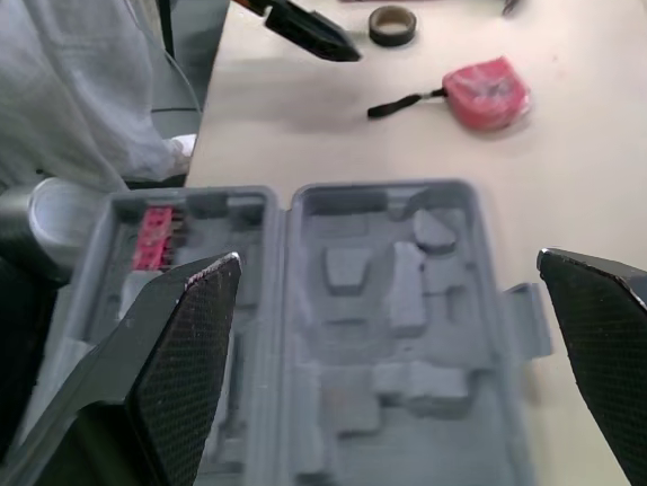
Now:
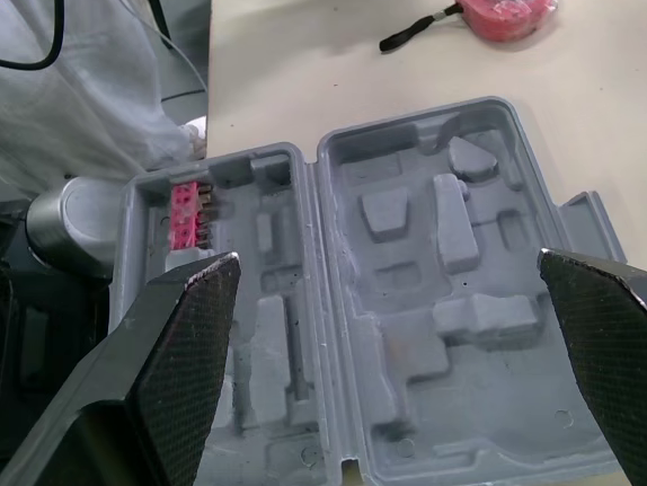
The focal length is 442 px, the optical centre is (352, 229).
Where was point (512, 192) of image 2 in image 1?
[464, 270]
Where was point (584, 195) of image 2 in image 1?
[526, 285]
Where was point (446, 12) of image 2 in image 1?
[433, 94]
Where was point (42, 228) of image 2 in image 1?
[5, 221]
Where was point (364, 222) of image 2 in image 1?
[324, 274]
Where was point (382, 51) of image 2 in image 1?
[369, 117]
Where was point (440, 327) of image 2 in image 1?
[377, 387]
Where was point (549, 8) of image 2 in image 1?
[522, 109]
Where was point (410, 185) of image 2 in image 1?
[373, 247]
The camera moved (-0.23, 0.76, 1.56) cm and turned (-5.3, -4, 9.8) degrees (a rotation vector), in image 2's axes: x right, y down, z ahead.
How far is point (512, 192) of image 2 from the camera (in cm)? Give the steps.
Match in image 1: (464, 270)
Lens distortion: small
Without the rotation = (464, 270) rotated by (5.3, 4, -9.8) degrees = (499, 207)
Shift in y = 207 - 192 = 15 px
Pixels from centre = 207 - 229 = -22 px
Depth = (focal length * move down - pixels from centre * move ahead) / shift = (442 * 0.76 - (-22) * 1.56) / 15 = (335.92 - (-34.32)) / 15 = 370.24 / 15 = 24.7 cm
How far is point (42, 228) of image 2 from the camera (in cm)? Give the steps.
Match in image 1: (5, 221)
Lens distortion: small
Without the rotation = (5, 221) rotated by (5.3, 4, -9.8) degrees = (52, 235)
Shift in x = 52 - 42 = 10 px
Pixels from centre = 52 - 352 = -300 px
Depth = (focal length * move right - pixels from centre * move ahead) / shift = (442 * (-0.23) - (-300) * 1.56) / 10 = (-101.66 - (-468)) / 10 = 366.34 / 10 = 36.6 cm
